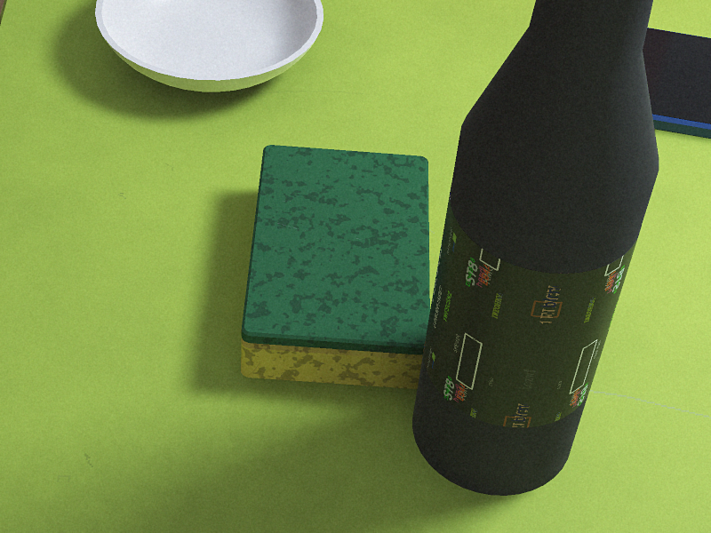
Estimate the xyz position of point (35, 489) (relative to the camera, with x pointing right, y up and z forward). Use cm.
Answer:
(-11.2, -7.8, 46.2)

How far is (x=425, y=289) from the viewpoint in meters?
0.505

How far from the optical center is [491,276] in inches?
15.78

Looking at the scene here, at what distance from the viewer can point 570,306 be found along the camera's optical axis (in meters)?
0.404

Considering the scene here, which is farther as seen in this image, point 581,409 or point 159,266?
point 159,266

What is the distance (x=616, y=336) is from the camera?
532 mm

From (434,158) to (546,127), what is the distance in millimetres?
235

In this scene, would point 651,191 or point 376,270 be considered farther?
point 376,270

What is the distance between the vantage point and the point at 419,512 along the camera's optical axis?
1.532 feet

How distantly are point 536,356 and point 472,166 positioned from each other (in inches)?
2.77

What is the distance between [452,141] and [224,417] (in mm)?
189

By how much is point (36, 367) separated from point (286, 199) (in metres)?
0.118

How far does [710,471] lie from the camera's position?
489 millimetres

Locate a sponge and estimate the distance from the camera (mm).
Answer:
[339,268], 510 mm

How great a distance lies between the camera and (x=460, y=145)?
393 mm

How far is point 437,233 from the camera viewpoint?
0.566 meters

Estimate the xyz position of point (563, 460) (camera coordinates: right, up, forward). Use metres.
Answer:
(0.075, -0.070, 0.479)

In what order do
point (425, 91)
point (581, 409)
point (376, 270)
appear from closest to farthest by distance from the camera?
point (581, 409)
point (376, 270)
point (425, 91)
